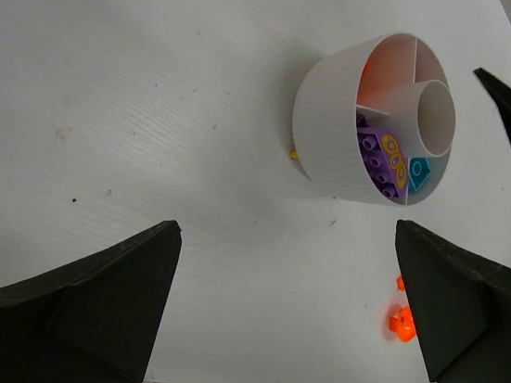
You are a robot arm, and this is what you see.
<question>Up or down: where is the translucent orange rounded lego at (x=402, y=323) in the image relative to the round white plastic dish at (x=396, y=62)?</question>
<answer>down</answer>
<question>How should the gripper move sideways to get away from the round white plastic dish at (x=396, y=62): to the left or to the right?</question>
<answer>left</answer>
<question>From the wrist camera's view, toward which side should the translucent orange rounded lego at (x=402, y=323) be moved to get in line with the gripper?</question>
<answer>left</answer>
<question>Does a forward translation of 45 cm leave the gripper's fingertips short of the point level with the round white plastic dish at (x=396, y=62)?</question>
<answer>no</answer>
